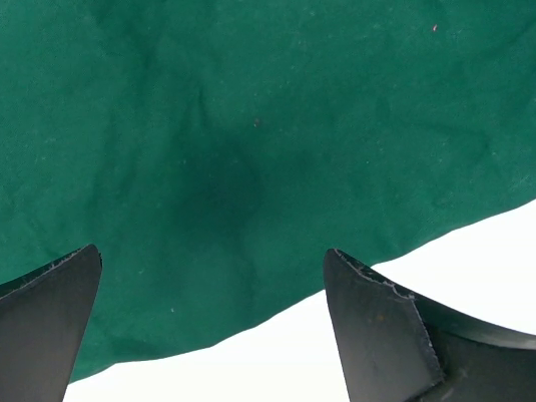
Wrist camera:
Query: How far in front of the tool tip does the green cloth at (x=218, y=125) sit along the gripper's pointing direction, ignoring sideways offset?
A: 0.045 metres B: 0.096 metres
Result: B
Query: aim check on the green cloth at (x=218, y=125), tolerance 0.027 metres
A: No B: Yes
Result: B
